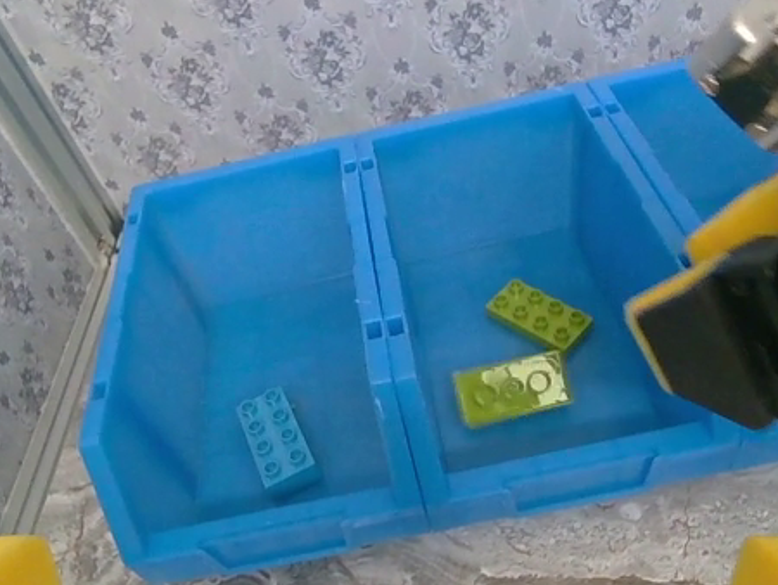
Give me the width of the light blue lego at <275, 438>, please. In cm, please. Roughly is fine. Reply in plain English. The light blue lego at <275, 438> has a width of 3 cm.
camera to the light blue lego at <275, 438> distance pls
In cm, please. Roughly is fine. Reply in plain English. The light blue lego at <275, 438> lies at roughly 41 cm from the camera.
